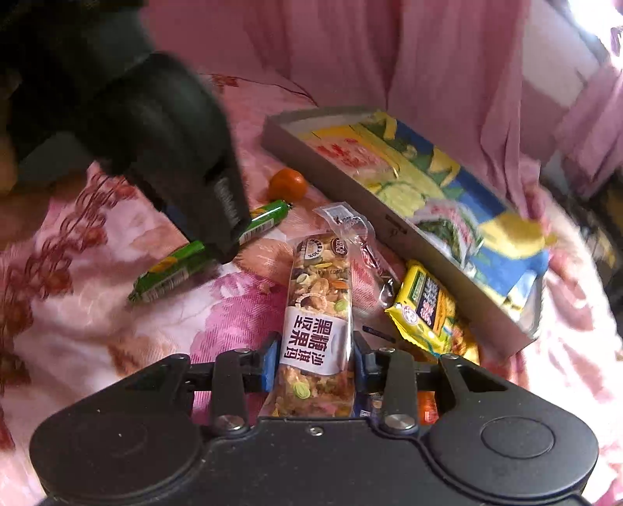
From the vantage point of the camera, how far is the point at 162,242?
7.25 inches

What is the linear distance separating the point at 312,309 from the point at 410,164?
35.6 cm

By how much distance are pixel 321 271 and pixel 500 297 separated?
0.238 meters

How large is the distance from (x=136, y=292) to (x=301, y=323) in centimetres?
10.0

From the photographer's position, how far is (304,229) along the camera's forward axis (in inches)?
9.73

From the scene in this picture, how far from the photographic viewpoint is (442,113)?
49.1 cm

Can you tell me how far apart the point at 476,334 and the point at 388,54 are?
0.538m

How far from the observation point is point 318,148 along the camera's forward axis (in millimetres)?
298

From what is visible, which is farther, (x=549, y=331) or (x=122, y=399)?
(x=549, y=331)

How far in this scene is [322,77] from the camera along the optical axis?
18.71 inches

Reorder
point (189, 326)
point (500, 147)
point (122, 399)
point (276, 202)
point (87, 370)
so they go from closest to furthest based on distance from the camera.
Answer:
1. point (122, 399)
2. point (87, 370)
3. point (189, 326)
4. point (276, 202)
5. point (500, 147)

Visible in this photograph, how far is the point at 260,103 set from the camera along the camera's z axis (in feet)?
1.224

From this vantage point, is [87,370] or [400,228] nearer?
[87,370]

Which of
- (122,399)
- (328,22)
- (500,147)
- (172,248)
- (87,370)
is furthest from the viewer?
(500,147)

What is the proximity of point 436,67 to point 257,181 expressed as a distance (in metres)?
0.463

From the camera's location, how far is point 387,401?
0.065 metres

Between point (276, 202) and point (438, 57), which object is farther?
point (438, 57)

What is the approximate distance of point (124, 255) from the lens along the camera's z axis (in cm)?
16.3

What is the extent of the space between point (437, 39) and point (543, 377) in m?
0.583

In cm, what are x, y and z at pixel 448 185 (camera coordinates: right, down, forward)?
(20.3, -12.5, 39.7)

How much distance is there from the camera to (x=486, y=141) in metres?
0.499

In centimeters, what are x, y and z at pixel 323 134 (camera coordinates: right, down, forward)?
(1.1, -17.6, 35.7)

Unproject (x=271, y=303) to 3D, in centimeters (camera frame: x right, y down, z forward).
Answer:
(-2.9, 2.4, 19.5)
